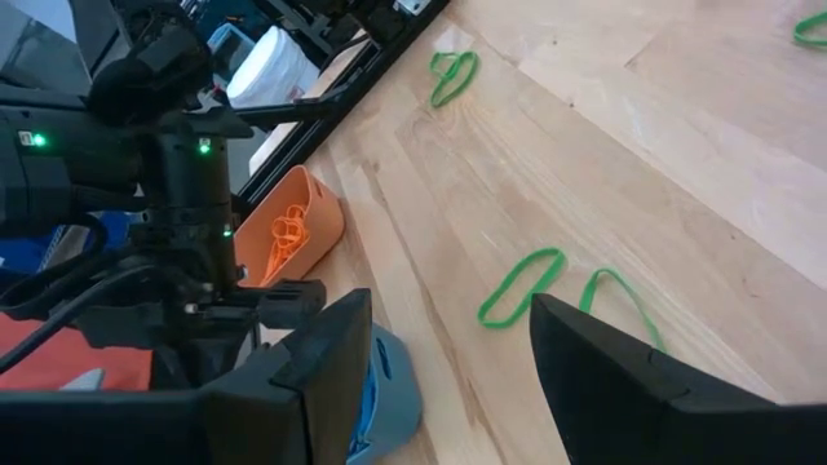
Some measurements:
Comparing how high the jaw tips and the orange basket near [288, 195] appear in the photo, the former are lower.
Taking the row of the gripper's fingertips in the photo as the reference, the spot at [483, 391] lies below it.
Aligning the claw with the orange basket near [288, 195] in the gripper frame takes 0.16 m to the left and 0.08 m down.
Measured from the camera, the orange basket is 0.51 m away.
